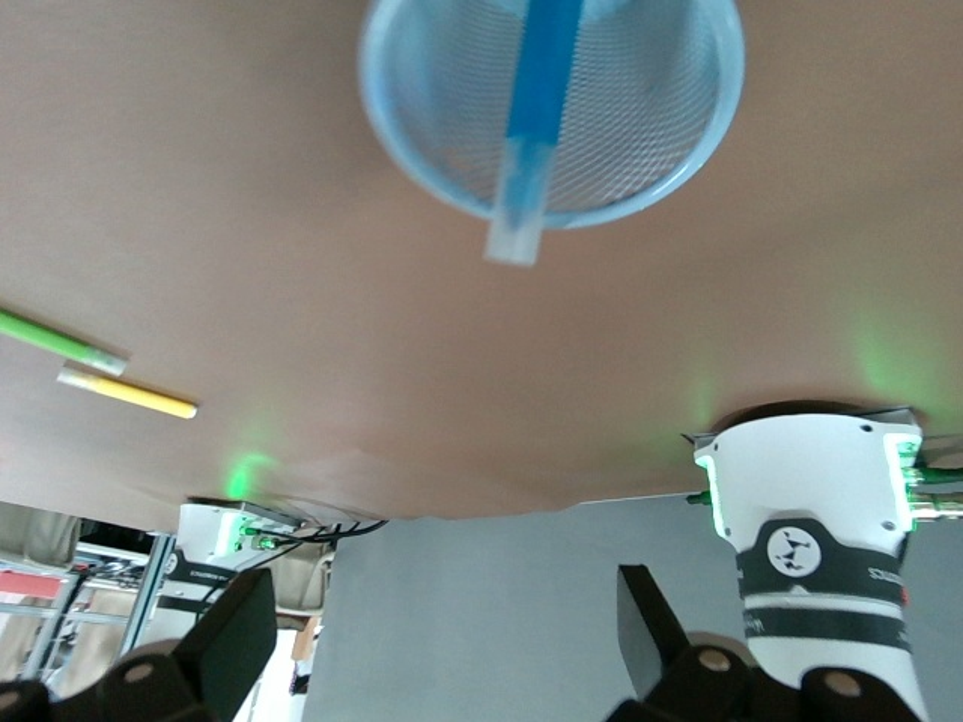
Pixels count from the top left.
[request] From the jaws, how far left or right is the blue cup at pixel (661, 143), in cm?
[reply] right by 6 cm
[request] alignment move for the blue marker at pixel (534, 127), in cm?
[reply] right by 3 cm; up by 13 cm
[request] From the gripper's perspective, how far above or below its aim is the blue cup at pixel (661, 143), in cm?
[reply] up by 12 cm
